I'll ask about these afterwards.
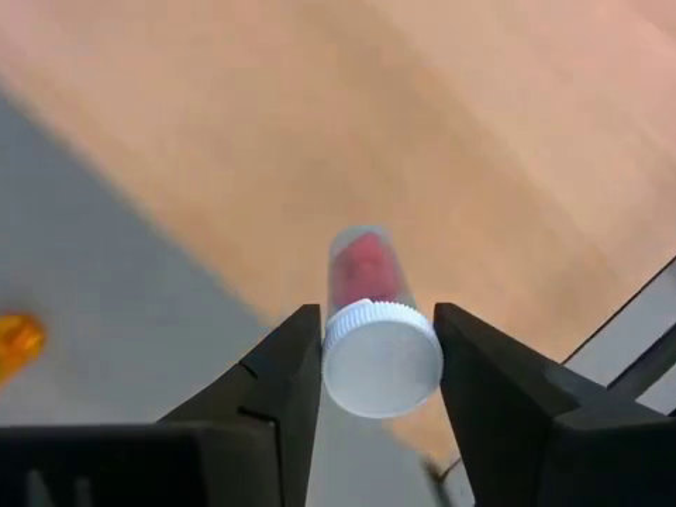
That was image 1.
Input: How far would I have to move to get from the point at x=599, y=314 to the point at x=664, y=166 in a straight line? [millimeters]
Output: Around 62 mm
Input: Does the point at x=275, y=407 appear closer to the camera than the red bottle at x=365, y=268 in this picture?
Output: Yes
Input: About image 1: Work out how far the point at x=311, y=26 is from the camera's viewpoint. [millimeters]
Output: Around 155 mm
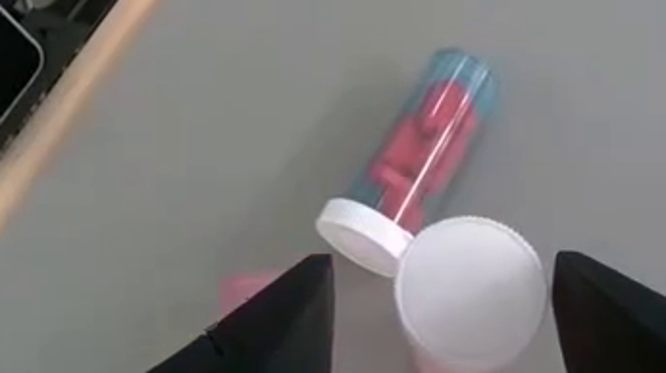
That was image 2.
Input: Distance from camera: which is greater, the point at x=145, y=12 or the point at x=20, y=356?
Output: The point at x=145, y=12
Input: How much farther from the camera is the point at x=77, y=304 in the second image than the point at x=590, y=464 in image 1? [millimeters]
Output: 134 mm
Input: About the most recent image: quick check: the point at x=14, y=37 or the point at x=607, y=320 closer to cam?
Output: The point at x=607, y=320
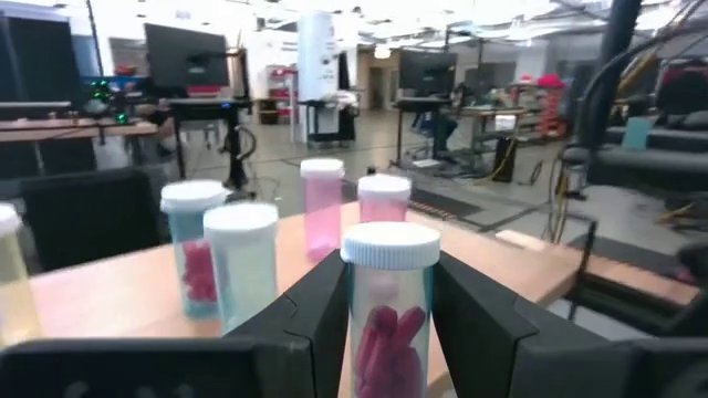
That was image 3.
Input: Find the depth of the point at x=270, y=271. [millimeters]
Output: Around 136 mm
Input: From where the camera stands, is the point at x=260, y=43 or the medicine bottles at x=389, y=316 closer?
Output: The medicine bottles at x=389, y=316
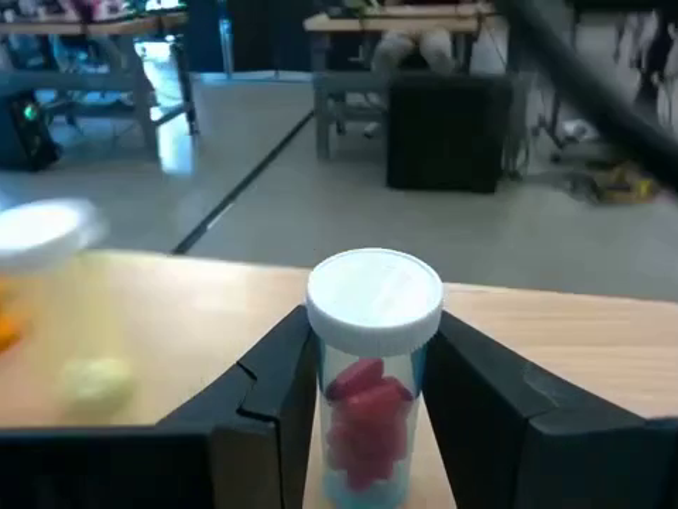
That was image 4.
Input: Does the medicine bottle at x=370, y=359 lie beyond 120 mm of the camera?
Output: No
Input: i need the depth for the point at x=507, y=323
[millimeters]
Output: Around 171 mm
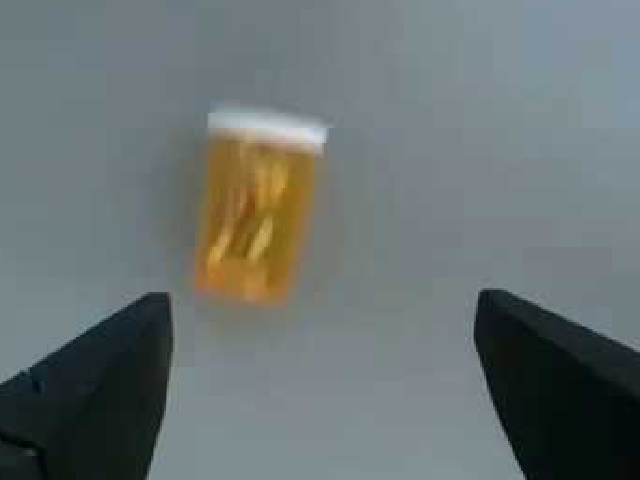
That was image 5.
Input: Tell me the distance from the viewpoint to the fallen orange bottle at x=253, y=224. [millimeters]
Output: Around 239 mm
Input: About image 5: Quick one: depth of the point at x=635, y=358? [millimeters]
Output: Around 84 mm
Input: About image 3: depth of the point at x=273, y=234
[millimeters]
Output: Around 132 mm
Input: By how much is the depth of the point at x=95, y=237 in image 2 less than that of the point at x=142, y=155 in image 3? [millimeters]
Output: 2438 mm
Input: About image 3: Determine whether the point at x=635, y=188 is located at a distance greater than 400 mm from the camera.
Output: Yes
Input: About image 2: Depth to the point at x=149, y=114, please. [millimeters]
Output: Around 215 mm
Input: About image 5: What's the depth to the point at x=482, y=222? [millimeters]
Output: Around 271 mm
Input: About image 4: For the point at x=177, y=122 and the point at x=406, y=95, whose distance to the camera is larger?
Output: The point at x=177, y=122
